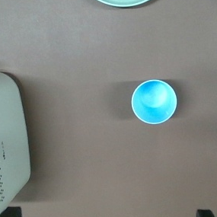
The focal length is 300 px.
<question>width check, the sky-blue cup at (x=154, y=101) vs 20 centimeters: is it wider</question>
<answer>No.</answer>
